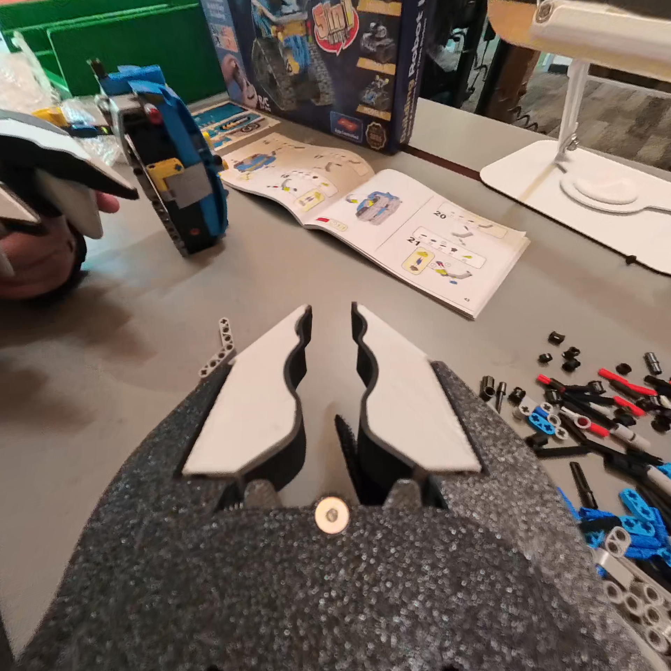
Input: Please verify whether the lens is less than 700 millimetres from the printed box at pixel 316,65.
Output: yep
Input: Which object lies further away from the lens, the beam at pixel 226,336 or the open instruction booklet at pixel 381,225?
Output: open instruction booklet
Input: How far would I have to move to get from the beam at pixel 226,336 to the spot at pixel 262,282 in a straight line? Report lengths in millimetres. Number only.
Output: 63
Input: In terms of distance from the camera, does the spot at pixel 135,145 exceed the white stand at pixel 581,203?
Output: nope
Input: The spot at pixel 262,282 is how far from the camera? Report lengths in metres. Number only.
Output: 0.247
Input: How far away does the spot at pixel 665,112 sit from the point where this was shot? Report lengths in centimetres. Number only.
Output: 204.4
